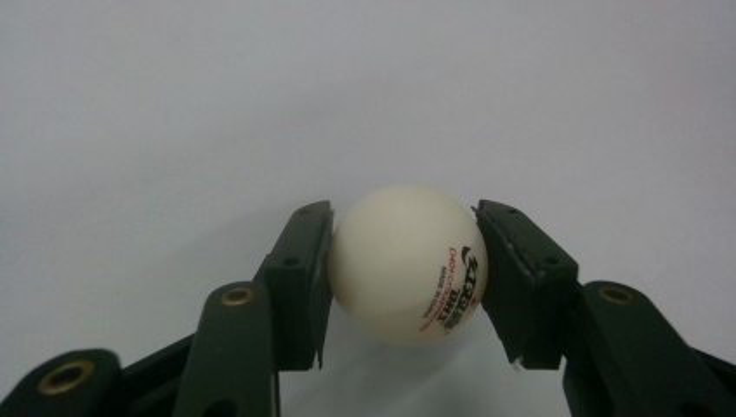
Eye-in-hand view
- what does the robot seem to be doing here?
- gripping a small ball
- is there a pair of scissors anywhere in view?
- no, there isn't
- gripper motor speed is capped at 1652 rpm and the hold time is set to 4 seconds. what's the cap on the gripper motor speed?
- the gripper motor speed is capped at 1652 rpm.
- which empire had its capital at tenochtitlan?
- the aztec empire
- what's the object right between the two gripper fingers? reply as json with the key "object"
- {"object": "ping-pong ball"}
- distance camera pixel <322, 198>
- roughly 0.143m
